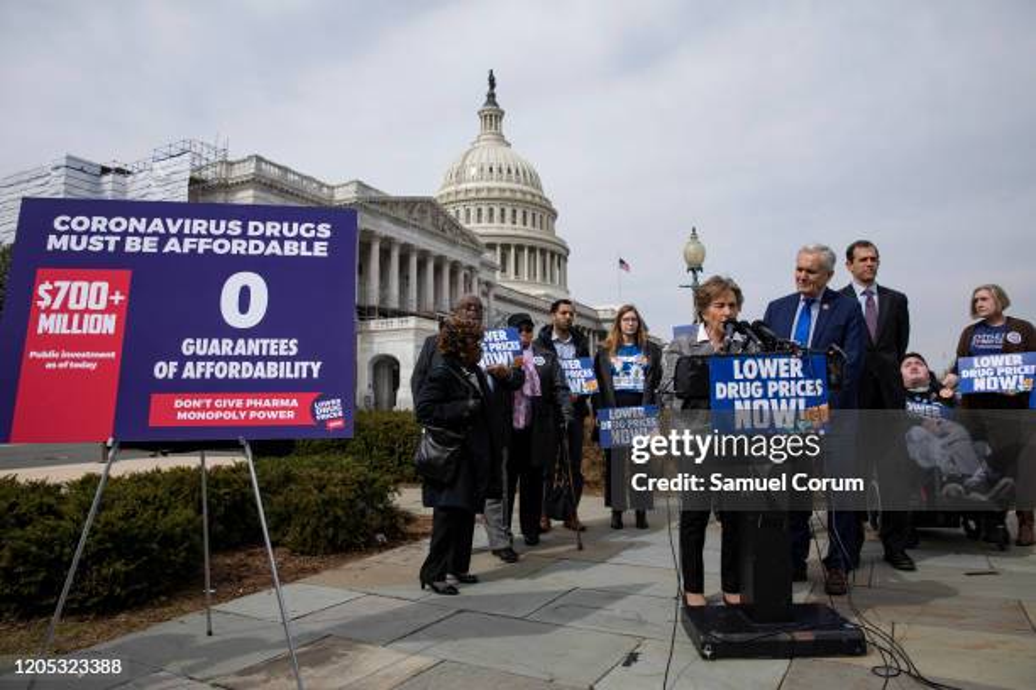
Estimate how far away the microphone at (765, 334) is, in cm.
370.9
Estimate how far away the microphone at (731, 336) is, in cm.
400.0
